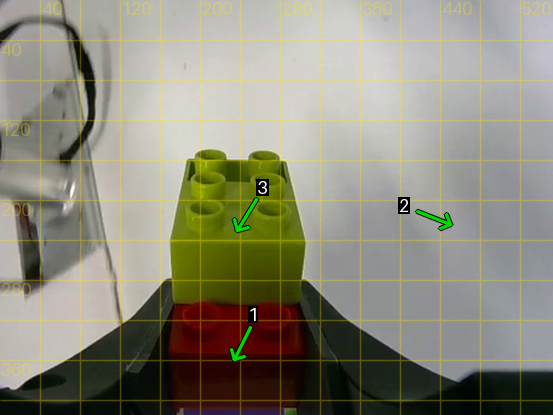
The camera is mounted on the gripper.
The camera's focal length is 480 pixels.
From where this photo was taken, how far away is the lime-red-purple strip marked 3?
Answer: The camera is 117 millimeters from the lime-red-purple strip marked 3.
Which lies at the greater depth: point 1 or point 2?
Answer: Point 2 is further away.
